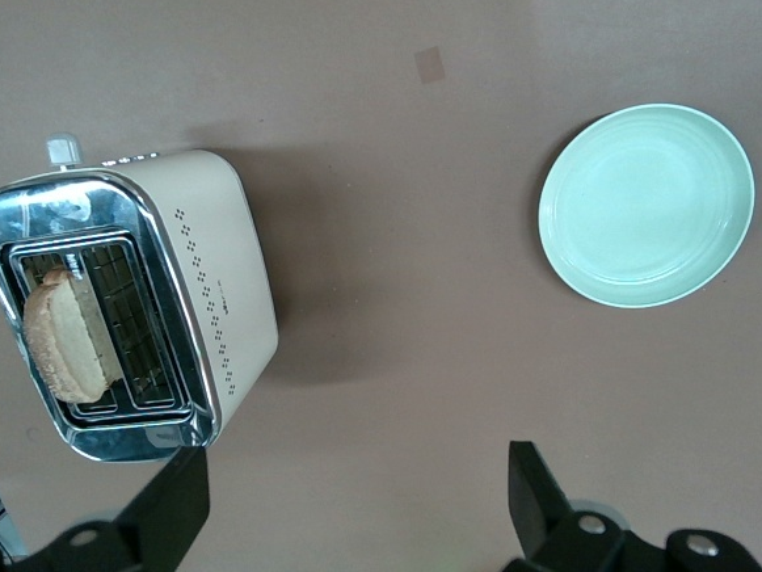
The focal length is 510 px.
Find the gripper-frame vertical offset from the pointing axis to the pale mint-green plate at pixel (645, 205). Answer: 8.9cm up
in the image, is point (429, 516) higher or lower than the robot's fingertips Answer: lower
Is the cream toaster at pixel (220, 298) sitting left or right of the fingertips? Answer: left
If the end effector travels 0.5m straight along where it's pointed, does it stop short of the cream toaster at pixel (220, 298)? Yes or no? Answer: no
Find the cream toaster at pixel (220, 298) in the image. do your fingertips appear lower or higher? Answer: lower
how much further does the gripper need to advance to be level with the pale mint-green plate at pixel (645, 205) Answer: 34.6cm
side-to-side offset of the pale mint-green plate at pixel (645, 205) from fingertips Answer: 26.0cm to the right
